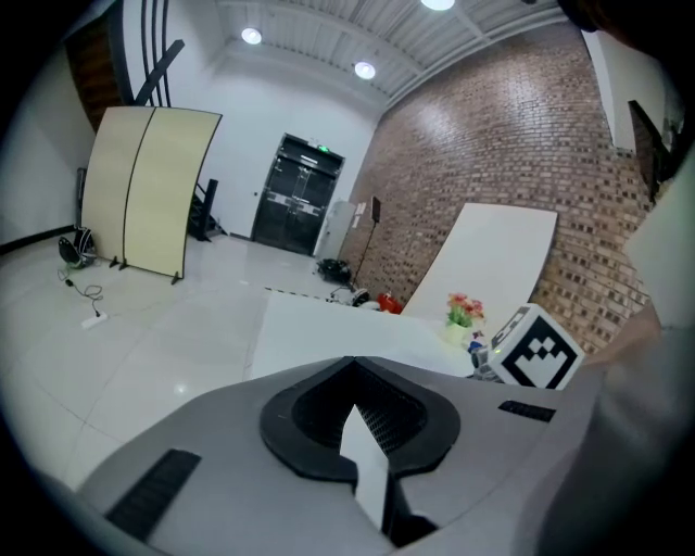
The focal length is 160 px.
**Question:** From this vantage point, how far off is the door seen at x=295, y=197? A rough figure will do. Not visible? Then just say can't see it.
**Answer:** 4.4 m

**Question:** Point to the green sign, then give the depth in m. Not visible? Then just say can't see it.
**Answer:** x=317, y=147, 4.0 m

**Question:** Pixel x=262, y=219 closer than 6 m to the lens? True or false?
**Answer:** true

